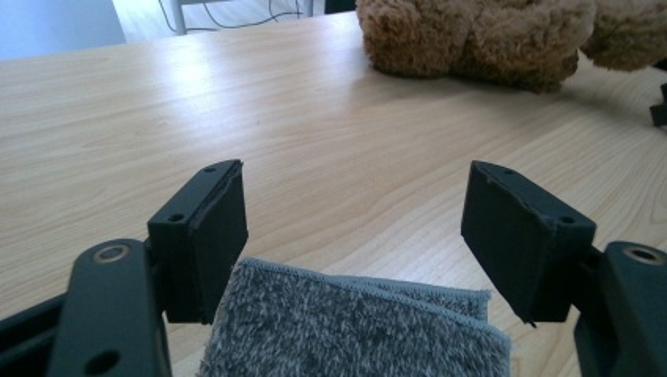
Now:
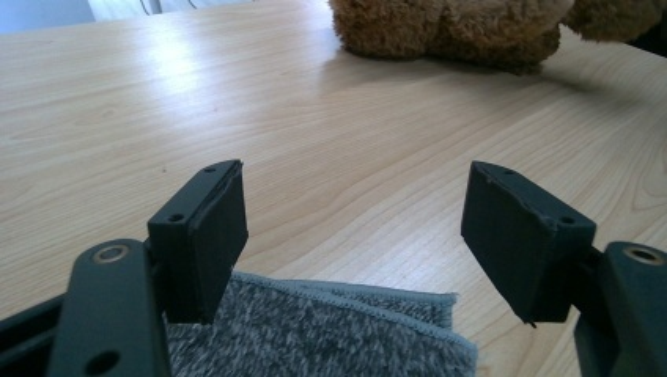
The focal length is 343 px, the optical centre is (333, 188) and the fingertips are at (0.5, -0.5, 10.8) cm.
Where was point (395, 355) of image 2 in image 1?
[438, 342]
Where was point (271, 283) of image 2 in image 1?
[324, 278]
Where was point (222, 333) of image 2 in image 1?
[284, 320]
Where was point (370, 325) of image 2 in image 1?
[415, 316]
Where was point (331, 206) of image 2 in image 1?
[369, 212]
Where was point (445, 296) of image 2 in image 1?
[481, 292]
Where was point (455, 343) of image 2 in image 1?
[491, 333]
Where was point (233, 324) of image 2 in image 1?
[294, 312]
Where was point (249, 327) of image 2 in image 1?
[308, 315]
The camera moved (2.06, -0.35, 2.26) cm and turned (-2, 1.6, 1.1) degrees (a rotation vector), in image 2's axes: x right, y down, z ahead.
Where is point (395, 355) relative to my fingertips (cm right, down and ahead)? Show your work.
In image 1: (438, 342)
Lens distortion: small
With the camera's turn undone = (438, 342) rotated by (2, -1.6, -1.1) degrees = (429, 325)
Parallax in x = 429 - 395 = 34 px
Pixels from centre = 429 - 333 = 96 px
Depth = (focal length · move right - pixels from centre · move ahead) / parallax = (343 · 2.06 - 96 · 2.26) / 34 = (706.58 - 216.96) / 34 = 489.62 / 34 = 14.4 cm
Right of the camera = (x - centre x) · depth / focal length = (395 - 333) · 14.4 / 343 = 2.6 cm
Down from the camera = (y - centre y) · depth / focal length = (355 - 188) · 14.4 / 343 = 7.0 cm
From the fingertips = (right, down, depth) - fingertips = (2.6, 7.0, 14.4) - (0.5, -0.5, 10.8) = (2.1, 7.5, 3.6) cm
Between the fingers? no
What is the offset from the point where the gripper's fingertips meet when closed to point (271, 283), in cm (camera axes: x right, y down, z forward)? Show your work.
In image 1: (324, 278)
Lens distortion: small
With the camera's turn undone = (324, 278) rotated by (2, -1.6, -1.1) degrees = (316, 266)
Parallax in x = 316 - 271 = 45 px
Pixels from centre = 316 - 333 = -17 px
Depth = (focal length · move right - pixels from centre · move ahead) / parallax = (343 · 2.06 - (-17) · 2.26) / 45 = (706.58 - (-38.42)) / 45 = 745 / 45 = 16.6 cm
Right of the camera = (x - centre x) · depth / focal length = (271 - 333) · 16.6 / 343 = -3.0 cm
Down from the camera = (y - centre y) · depth / focal length = (283 - 188) · 16.6 / 343 = 4.6 cm
From the fingertips = (right, down, depth) - fingertips = (-3.0, 4.6, 16.6) - (0.5, -0.5, 10.8) = (-3.5, 5.1, 5.8) cm
Between the fingers? no
